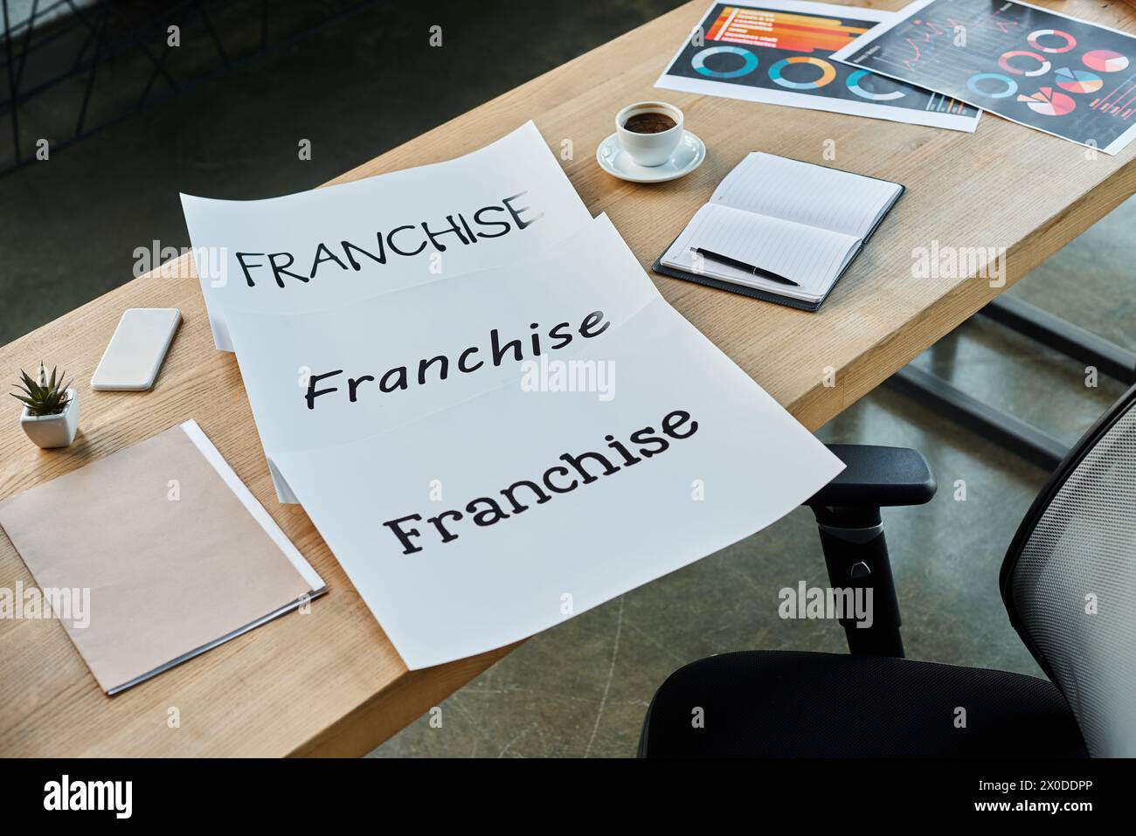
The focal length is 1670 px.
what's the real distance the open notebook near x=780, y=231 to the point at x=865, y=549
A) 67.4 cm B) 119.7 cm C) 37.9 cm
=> C
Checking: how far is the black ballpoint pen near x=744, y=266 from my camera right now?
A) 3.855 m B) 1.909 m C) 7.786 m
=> B
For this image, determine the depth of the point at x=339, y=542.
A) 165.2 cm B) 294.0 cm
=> A
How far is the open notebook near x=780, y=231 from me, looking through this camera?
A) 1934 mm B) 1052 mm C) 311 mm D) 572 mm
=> A
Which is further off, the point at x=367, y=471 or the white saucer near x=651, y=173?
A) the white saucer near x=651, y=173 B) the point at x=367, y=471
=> A
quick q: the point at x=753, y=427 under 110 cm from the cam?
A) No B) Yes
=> A
